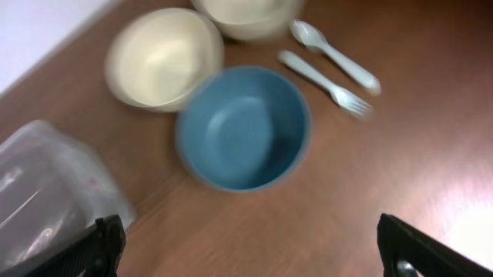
- how much sideways and how much vertical for the gripper to target the white spoon seen at column 309, row 35
Give it in centimetres.
= 9.9 right / 5.5 up
- gripper pushed 16 centimeters where it points... still short of the blue bowl seen at column 243, row 126?
= Yes.
- do i go right to grab the white plastic fork seen at column 350, row 102?
= Yes.
